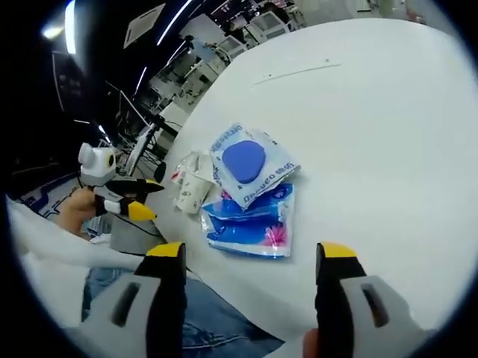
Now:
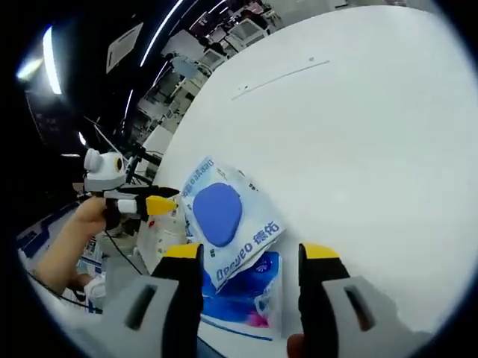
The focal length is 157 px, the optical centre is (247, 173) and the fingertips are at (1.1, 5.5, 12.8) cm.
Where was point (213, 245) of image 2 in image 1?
[240, 182]
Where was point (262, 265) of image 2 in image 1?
[279, 192]
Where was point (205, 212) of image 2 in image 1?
[234, 160]
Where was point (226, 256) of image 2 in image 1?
[252, 187]
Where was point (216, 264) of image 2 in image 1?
[243, 193]
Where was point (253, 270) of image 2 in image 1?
[273, 196]
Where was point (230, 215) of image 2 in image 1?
[255, 161]
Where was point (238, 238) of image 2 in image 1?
[262, 175]
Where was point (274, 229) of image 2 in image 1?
[291, 166]
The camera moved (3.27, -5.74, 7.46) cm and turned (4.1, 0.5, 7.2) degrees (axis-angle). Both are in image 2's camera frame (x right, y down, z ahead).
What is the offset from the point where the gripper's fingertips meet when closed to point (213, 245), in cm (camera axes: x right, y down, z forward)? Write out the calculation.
In image 1: (240, 182)
Lens distortion: too large to triangulate
Depth ≈ 18.2 cm
Right of the camera ≈ -4.3 cm
Down from the camera ≈ 9.0 cm
From the fingertips = (right, down, depth) − fingertips = (-4.3, 9.0, 18.2) − (1.1, 5.5, 12.8) = (-5.4, 3.5, 5.4) cm
Between the fingers? no
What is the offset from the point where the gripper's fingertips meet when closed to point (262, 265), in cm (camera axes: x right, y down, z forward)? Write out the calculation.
In image 1: (279, 192)
Lens distortion: too large to triangulate
Depth ≈ 14.1 cm
Right of the camera ≈ 1.5 cm
Down from the camera ≈ 9.5 cm
From the fingertips = (right, down, depth) − fingertips = (1.5, 9.5, 14.1) − (1.1, 5.5, 12.8) = (0.4, 4.0, 1.3) cm
Between the fingers? no
